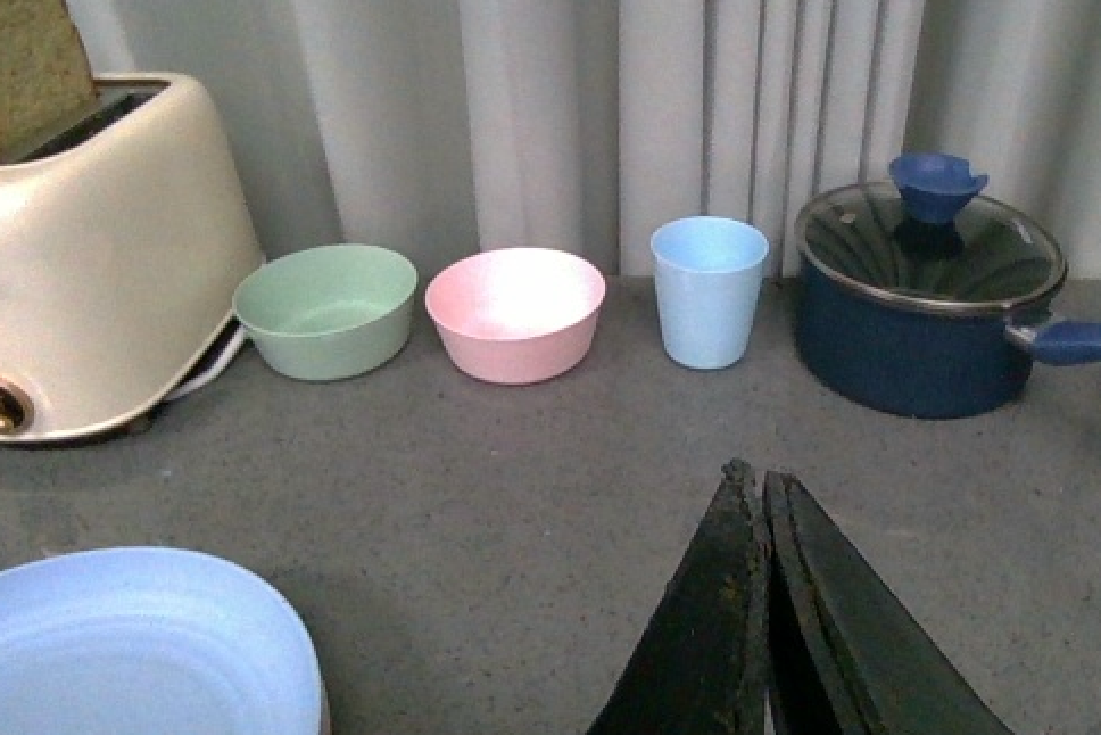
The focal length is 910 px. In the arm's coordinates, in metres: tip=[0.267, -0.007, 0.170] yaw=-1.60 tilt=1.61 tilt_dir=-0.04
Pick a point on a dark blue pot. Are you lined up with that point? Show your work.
Dark blue pot: pixel (936, 312)
Spot straight below the gripper: below the image
Error right in the image ≈ 0.142 m
Error up in the image ≈ 0.371 m
Image right, in the arm's axes = (cos(yaw), sin(yaw)) = (cos(-1.60), sin(-1.60)) = (-0.029, -1.000)
Image up, in the arm's axes = (-sin(yaw), cos(yaw)) = (1.000, -0.029)
Move = error right · image right + error up · image up = 0.142 · (-0.029, -1.000) + 0.371 · (1.000, -0.029) = (0.367, -0.153) m
New position = tip + move = (0.267, -0.007) + (0.367, -0.153) = (0.634, -0.160) m
Distance to move = √(0.367² + (-0.153)²) = 0.398 m
Lined up (within 0.02 m)? 0.398 ≥ 0.02, so no
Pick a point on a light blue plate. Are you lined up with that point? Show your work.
Light blue plate: pixel (108, 688)
Spot straight below the gripper: below the image
Error right in the image ≈ -0.242 m
Error up in the image ≈ 0.174 m
Image right, in the arm's axes = (cos(yaw), sin(yaw)) = (cos(-1.60), sin(-1.60)) = (-0.029, -1.000)
Image up, in the arm's axes = (-sin(yaw), cos(yaw)) = (1.000, -0.029)
Move = error right · image right + error up · image up = -0.242 · (-0.029, -1.000) + 0.174 · (1.000, -0.029) = (0.181, 0.237) m
New position = tip + move = (0.267, -0.007) + (0.181, 0.237) = (0.448, 0.230) m
Distance to move = √(0.181² + 0.237²) = 0.298 m
Lined up (within 0.02 m)? 0.298 ≥ 0.02, so no
